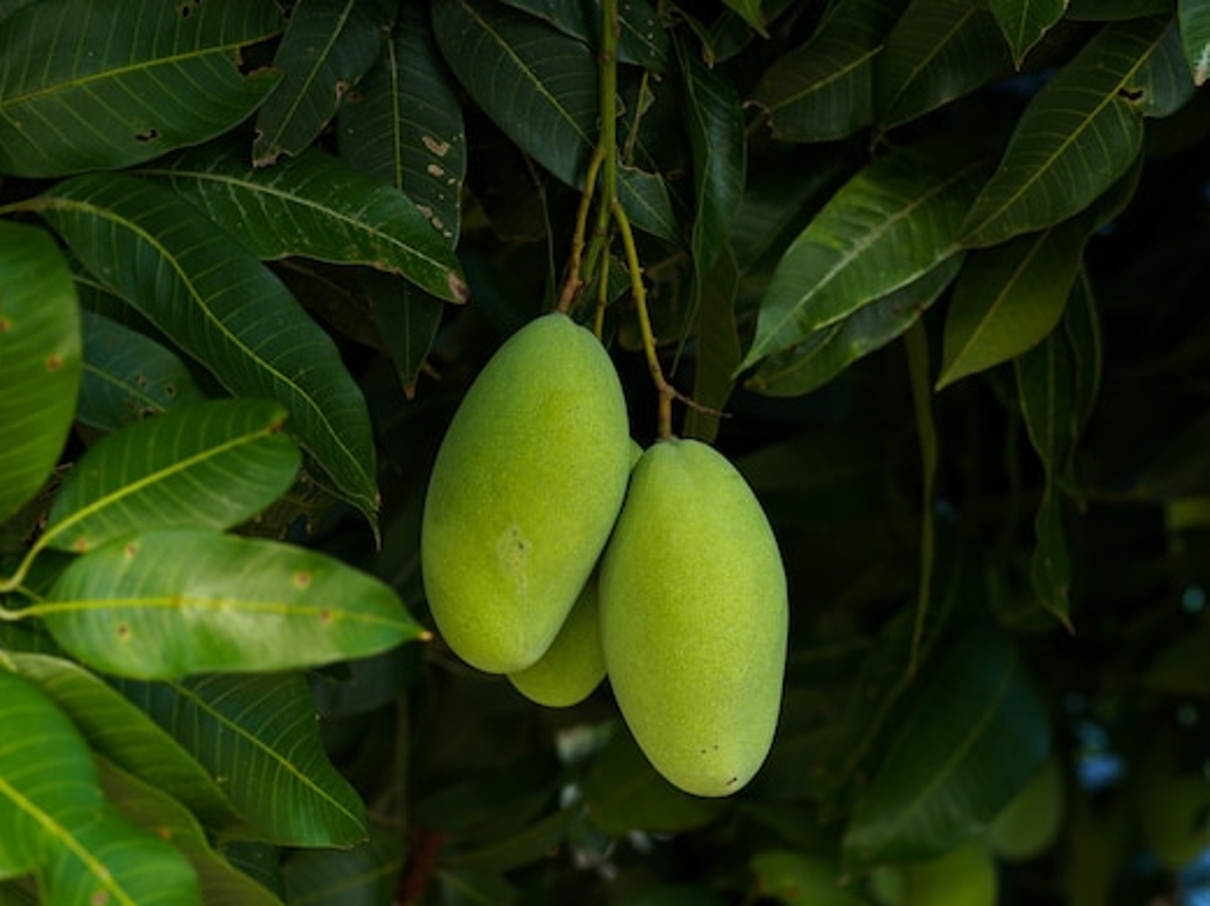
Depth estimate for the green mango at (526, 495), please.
90.0 centimeters
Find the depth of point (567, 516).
90.1 centimeters
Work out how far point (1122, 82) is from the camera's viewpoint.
103.4 centimeters
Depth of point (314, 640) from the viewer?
78.7 centimeters
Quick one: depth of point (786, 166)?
112.4 centimeters
